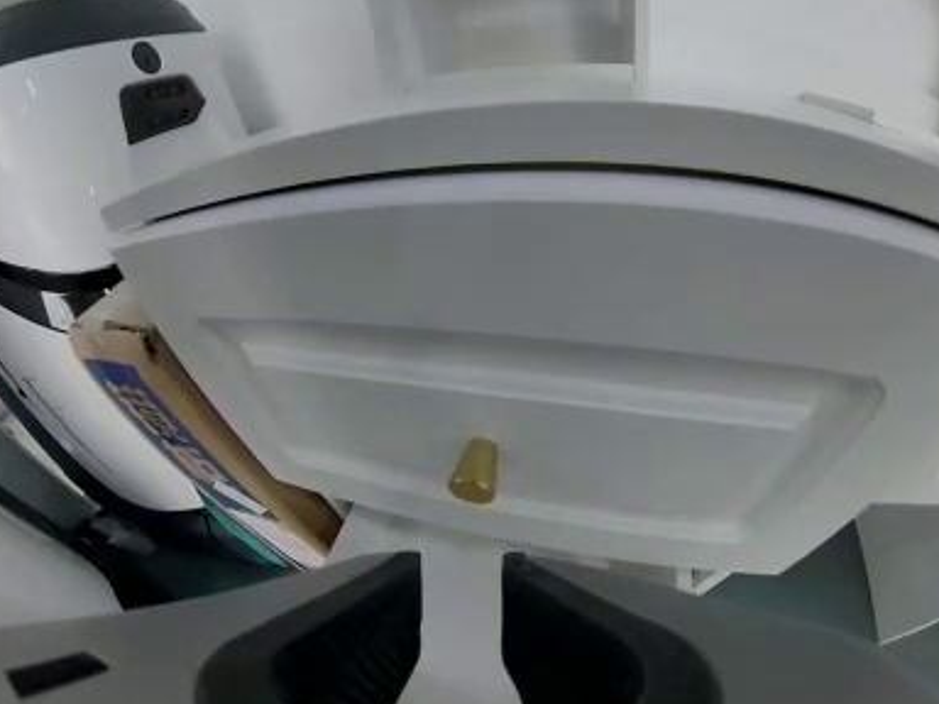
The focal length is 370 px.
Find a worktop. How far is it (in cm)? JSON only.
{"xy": [646, 160], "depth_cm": 7.4}
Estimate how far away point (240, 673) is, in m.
0.044
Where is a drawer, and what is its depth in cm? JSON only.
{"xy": [502, 414], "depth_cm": 14.5}
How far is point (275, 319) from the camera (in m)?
0.145
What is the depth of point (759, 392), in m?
0.108
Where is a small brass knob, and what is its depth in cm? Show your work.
Pixel: (473, 470)
Edges: (469, 503), (478, 437)
Size in the image = √((478 − 469)² + (503 − 437)²) = 67 px
Real size ≈ 2.7 cm
Distance from the camera = focal length × real size ÷ size in the image = 370 × 2.7 ÷ 67 = 14.9 cm
